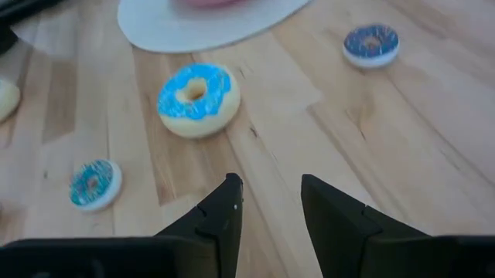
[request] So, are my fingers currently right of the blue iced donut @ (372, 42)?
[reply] No.
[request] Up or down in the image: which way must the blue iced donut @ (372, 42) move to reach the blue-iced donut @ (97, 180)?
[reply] Down.
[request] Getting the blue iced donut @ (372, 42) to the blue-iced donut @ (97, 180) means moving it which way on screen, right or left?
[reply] Left.
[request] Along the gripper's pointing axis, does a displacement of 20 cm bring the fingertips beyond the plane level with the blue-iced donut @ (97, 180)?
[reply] Yes.
